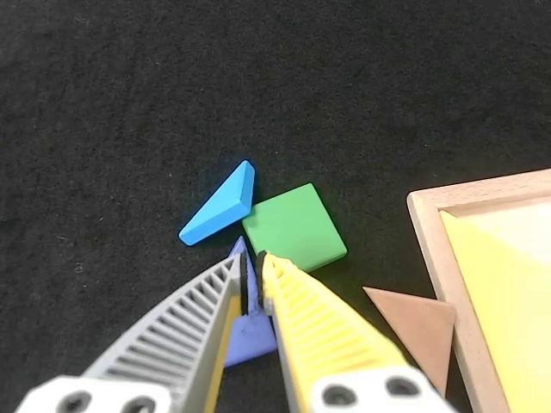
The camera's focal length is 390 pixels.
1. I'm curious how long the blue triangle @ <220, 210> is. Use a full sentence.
The longest measurement of the blue triangle @ <220, 210> is around 3.9 cm.
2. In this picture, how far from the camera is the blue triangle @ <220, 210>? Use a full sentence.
In this image, the depth of the blue triangle @ <220, 210> is roughly 16.4 cm.
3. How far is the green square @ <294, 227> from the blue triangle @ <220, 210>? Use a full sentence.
The vector from the green square to the blue triangle @ <220, 210> has a length of 3.2 cm.
